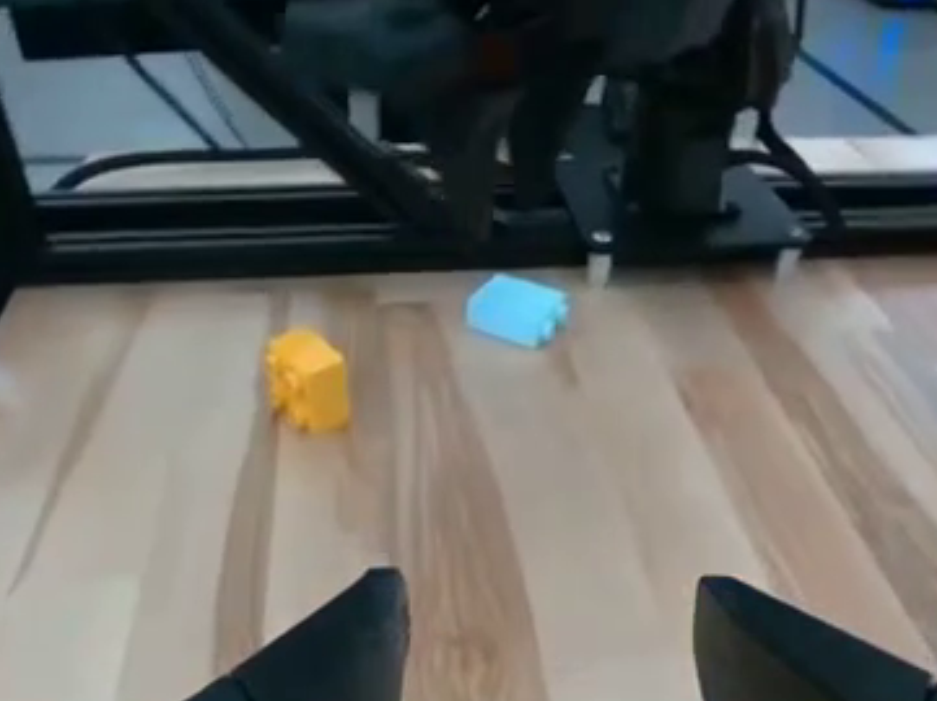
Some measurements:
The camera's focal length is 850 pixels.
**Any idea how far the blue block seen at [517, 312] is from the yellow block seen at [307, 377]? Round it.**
~12cm

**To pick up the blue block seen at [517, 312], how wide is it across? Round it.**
~5cm

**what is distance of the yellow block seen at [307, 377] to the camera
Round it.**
~34cm

